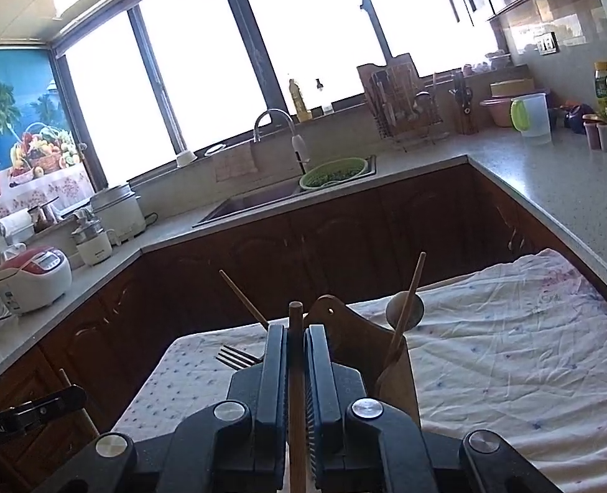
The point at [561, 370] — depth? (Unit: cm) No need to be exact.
The z-distance from the camera to the point at [561, 370] is 36 cm.

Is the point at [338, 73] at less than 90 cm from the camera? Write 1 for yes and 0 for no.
0

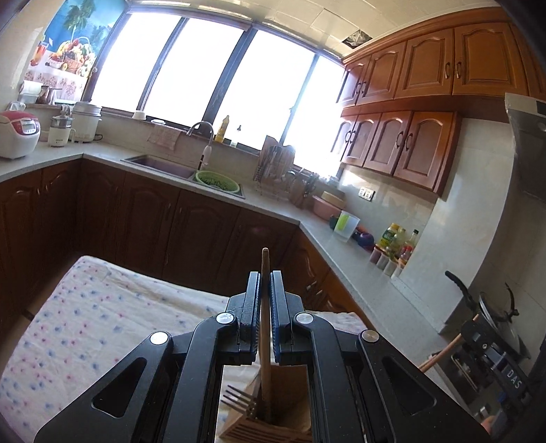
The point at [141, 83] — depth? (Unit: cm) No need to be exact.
The z-distance from the camera to the point at [141, 83] is 133 cm.

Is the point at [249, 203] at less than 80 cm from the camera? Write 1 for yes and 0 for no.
0

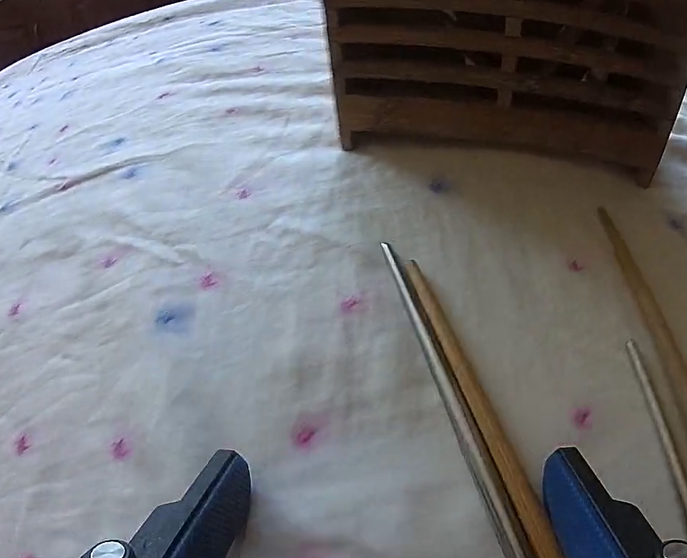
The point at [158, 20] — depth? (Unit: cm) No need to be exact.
The z-distance from the camera to the point at [158, 20] is 38 cm.

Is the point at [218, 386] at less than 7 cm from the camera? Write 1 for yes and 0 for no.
0

